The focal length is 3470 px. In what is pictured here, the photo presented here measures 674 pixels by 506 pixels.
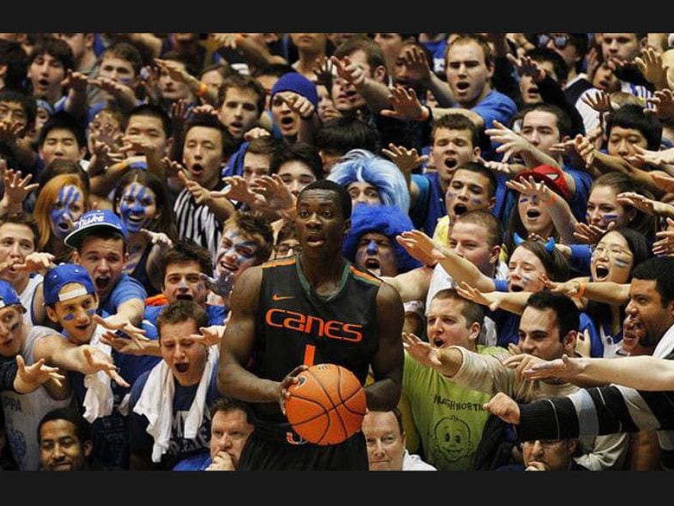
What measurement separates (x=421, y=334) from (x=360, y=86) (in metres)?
2.73

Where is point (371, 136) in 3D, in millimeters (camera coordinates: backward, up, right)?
(-19327, 647, 193)

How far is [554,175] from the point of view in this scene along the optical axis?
59.2ft

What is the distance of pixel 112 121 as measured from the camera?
20.6 m

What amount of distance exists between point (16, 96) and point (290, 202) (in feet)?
11.9

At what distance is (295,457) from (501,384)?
5.28ft

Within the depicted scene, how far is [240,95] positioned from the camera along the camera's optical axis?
805 inches

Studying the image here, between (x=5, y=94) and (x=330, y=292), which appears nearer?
(x=330, y=292)

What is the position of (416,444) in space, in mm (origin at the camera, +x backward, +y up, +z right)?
(-16705, -922, 383)

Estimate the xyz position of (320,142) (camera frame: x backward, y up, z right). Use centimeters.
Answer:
(-1931, 61, -9)

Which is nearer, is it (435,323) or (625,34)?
(435,323)

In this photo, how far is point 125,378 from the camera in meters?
17.4

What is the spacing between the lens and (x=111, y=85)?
21.4 meters

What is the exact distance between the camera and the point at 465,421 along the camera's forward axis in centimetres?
1654

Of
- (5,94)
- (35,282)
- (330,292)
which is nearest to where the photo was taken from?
(330,292)

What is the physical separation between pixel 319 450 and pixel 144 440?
81.5 inches

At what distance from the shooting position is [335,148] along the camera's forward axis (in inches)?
756

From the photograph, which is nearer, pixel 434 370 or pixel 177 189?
pixel 434 370

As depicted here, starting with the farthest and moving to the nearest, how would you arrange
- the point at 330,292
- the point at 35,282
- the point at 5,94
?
1. the point at 5,94
2. the point at 35,282
3. the point at 330,292

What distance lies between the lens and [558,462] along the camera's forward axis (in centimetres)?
1628

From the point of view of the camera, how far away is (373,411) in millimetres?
16019

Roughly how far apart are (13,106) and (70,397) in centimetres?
441

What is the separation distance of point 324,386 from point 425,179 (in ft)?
14.4
